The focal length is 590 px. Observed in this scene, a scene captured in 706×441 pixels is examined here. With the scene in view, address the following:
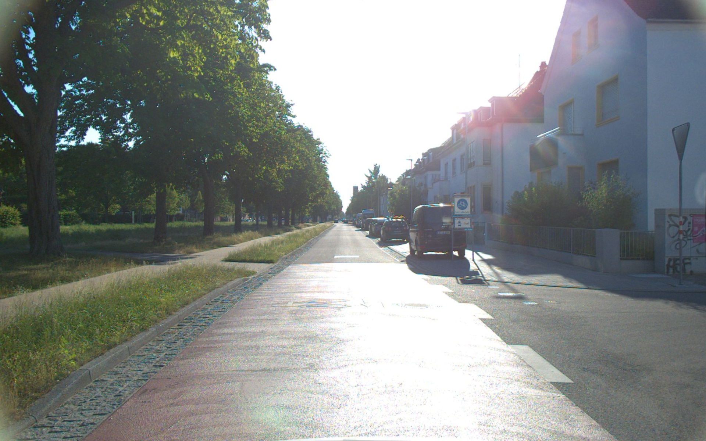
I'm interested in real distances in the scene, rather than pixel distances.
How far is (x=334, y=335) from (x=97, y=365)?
2.77 meters

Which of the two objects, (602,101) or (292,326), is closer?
(292,326)

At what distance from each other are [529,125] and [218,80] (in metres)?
21.6

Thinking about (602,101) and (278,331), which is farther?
(602,101)

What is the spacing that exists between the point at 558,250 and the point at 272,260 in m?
9.73

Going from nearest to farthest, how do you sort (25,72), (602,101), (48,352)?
1. (48,352)
2. (25,72)
3. (602,101)

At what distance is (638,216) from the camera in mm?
20181

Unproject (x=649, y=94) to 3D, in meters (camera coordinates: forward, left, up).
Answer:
(19.51, -9.56, 3.82)

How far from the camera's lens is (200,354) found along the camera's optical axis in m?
6.46

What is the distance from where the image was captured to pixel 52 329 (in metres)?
6.92

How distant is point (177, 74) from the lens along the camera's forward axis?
2011cm

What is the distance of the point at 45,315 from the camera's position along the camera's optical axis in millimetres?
6922

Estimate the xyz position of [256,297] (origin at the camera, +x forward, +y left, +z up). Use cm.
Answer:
(1076, 186, -139)

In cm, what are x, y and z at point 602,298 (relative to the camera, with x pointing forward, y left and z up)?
(1126, -462, -148)

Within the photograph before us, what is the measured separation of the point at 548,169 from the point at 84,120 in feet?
65.8

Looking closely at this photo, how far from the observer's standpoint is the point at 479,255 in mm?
22358

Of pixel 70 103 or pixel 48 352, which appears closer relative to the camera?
pixel 48 352

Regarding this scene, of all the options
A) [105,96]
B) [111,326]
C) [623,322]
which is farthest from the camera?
[105,96]

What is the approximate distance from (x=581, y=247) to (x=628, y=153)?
518 centimetres

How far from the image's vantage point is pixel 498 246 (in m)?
27.0

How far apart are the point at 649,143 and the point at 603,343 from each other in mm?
14201

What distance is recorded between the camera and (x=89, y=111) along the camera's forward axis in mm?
24375

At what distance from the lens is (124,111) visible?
78.9ft
